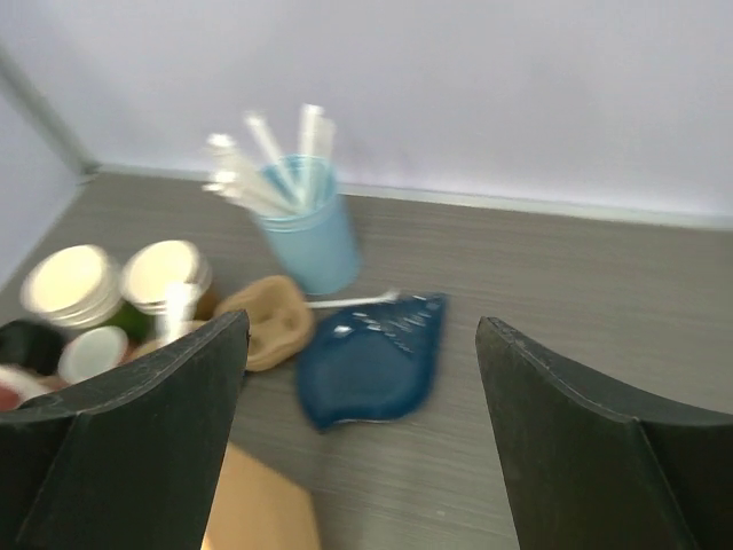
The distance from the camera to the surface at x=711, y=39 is 445 millimetres.
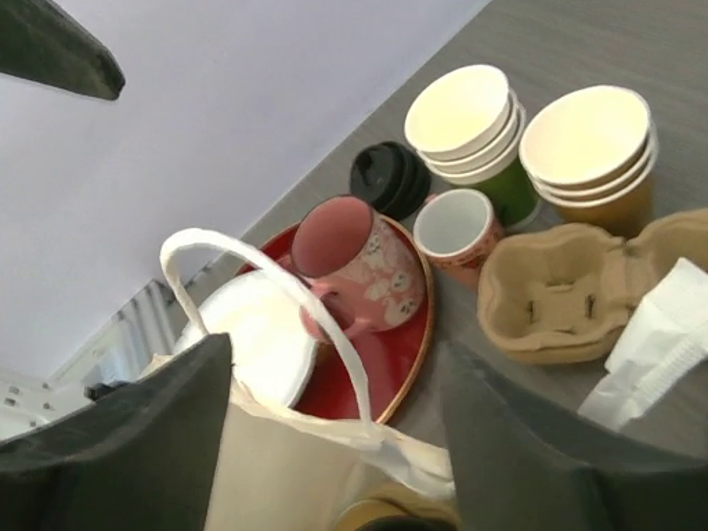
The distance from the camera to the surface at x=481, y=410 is 104 millimetres.
